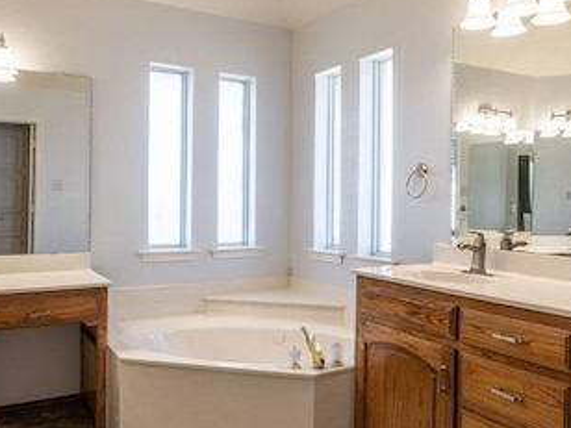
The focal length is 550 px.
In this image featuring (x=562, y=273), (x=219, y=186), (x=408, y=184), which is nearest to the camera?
(x=562, y=273)

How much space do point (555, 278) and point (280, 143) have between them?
212 centimetres

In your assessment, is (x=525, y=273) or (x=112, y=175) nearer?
(x=525, y=273)

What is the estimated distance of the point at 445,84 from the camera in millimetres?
2740

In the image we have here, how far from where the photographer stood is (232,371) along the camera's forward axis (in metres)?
2.53

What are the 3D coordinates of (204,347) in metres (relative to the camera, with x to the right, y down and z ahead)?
(-0.48, 0.79, 3.28)

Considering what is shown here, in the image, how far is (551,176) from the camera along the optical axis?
2.35m

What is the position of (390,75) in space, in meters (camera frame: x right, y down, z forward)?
(0.62, -0.84, 3.29)

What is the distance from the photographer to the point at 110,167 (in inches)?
131

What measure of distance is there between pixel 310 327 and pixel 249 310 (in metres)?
0.46

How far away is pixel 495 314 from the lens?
1.88 meters

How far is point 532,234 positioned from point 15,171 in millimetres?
2706

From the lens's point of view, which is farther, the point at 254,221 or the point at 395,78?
the point at 254,221

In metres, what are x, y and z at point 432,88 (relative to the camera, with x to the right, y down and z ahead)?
(0.75, -0.65, 2.81)

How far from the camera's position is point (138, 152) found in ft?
11.2

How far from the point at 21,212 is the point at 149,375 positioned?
1245 millimetres

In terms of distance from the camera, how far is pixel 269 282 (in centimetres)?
390

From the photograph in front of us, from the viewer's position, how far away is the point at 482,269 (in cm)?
249

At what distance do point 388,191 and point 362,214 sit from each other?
0.71 ft

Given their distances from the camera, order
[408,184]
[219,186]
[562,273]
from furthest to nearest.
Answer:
[219,186]
[408,184]
[562,273]

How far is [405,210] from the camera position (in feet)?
9.89

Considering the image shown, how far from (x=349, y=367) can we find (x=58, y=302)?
147 centimetres

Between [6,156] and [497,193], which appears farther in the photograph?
[6,156]
